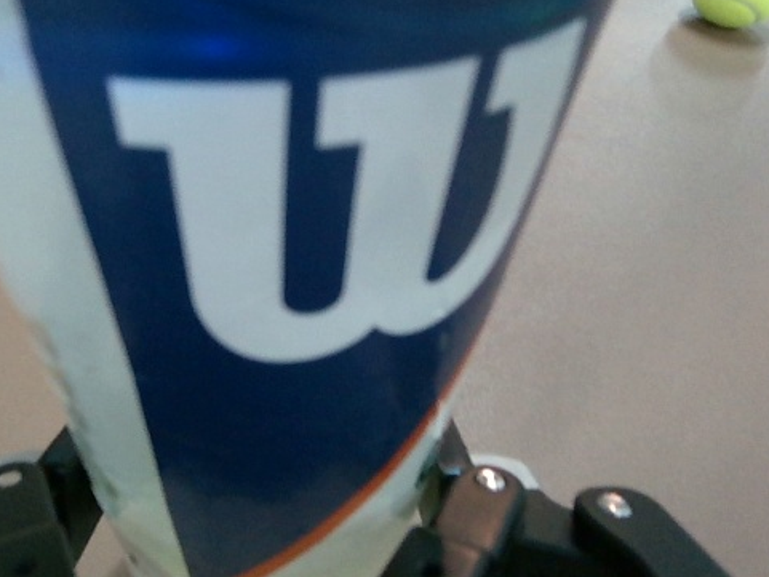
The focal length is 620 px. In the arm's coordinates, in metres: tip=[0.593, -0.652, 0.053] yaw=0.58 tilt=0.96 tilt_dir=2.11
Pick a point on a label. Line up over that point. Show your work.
Label: pixel (301, 211)
Where the gripper would land: (266, 515)
Offset right in the image ~ 0.005 m
Offset up in the image ~ -0.039 m, after correcting for the viewing angle (in raw pixels, the point is above the landing spot)
Image right, in the arm's axes = (cos(yaw), sin(yaw)) = (cos(0.58), sin(0.58)) = (0.836, 0.548)
Image up, in the arm's axes = (-sin(yaw), cos(yaw)) = (-0.548, 0.836)
Move = offset right * image right + offset up * image up = 0.005 * (0.836, 0.548) + (-0.039) * (-0.548, 0.836) = (0.026, -0.030) m
Goal = tip + move = (0.593, -0.652) + (0.026, -0.030) = (0.619, -0.682) m
Length of the move = sqrt(0.026**2 + (-0.030)**2) = 0.040 m
Already lined up (within 0.02 m)? 0.040 >= 0.02, so no
